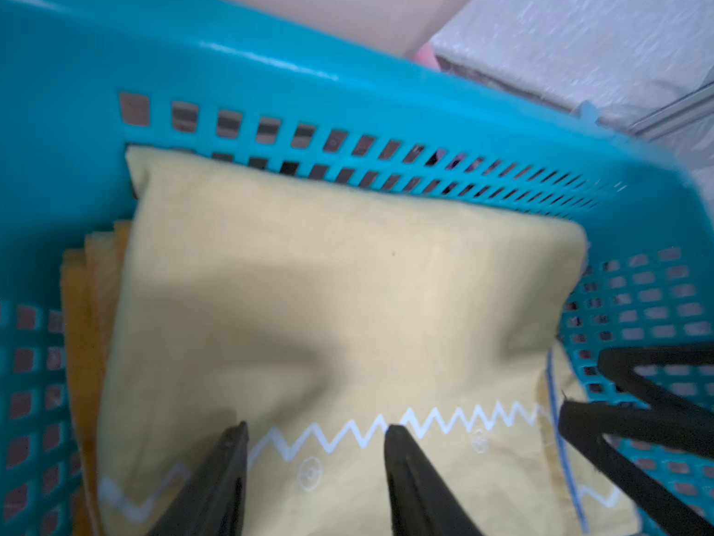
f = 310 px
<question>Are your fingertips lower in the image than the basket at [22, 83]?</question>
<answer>Yes.</answer>
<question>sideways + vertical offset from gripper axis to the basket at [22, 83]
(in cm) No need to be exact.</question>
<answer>The gripper should go 6 centimetres to the left and 9 centimetres up.</answer>
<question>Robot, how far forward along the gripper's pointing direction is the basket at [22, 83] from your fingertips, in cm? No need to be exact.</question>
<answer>1 centimetre or so.</answer>
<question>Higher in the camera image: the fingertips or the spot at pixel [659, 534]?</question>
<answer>In the camera image, the fingertips appear higher than the spot at pixel [659, 534].</answer>
